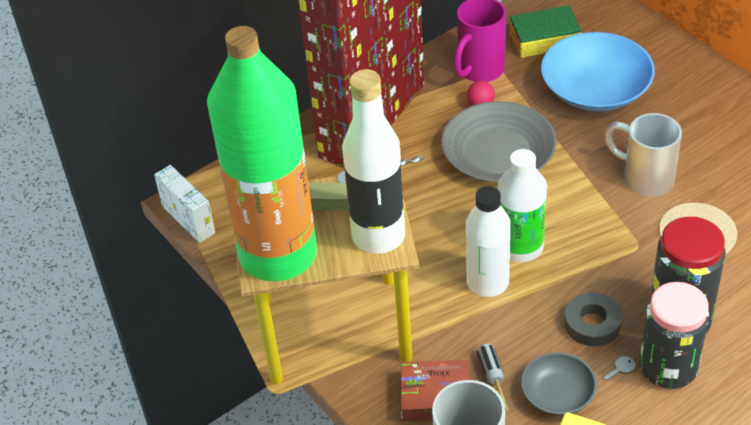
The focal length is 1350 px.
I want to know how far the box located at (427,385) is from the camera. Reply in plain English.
Depth: 5.1 ft.
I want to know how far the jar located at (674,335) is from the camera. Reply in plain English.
Depth: 4.9 ft.
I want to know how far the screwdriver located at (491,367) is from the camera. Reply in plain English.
Depth: 5.2 ft.
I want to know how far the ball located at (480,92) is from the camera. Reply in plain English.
Depth: 6.2 ft.
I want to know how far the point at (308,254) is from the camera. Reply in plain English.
Depth: 4.8 ft.
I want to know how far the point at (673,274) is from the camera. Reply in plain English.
Depth: 5.0 ft.
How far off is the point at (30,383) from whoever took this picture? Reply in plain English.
9.1 ft from the camera.
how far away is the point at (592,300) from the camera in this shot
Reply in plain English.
5.4 ft or so.
